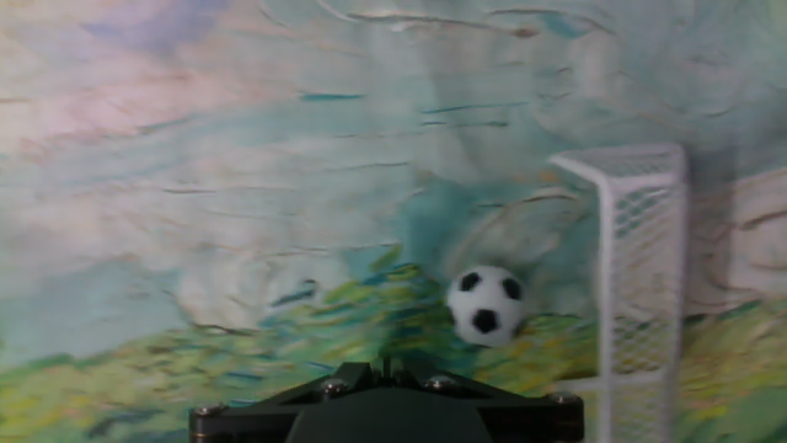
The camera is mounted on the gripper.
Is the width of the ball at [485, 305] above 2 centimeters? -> yes
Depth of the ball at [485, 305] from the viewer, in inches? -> Depth: 9 inches.
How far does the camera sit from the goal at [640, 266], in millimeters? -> The depth is 252 millimeters.
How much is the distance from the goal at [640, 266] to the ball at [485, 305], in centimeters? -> ~8 centimeters
